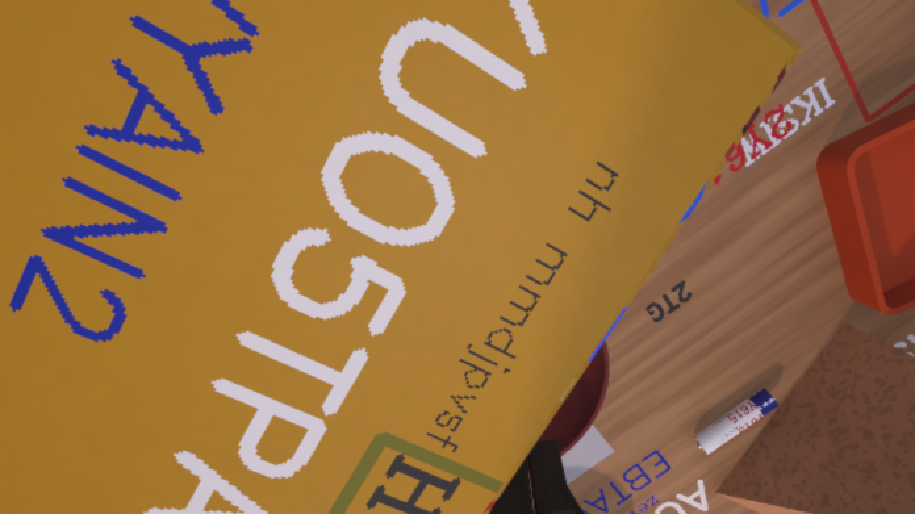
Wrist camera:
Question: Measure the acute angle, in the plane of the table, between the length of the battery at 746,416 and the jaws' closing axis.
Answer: 34°

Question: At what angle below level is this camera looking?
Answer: 74°

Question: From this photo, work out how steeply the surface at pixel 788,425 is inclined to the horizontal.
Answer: 90°

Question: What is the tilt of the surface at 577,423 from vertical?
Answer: 8°

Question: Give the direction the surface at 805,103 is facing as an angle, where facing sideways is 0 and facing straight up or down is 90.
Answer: 90°

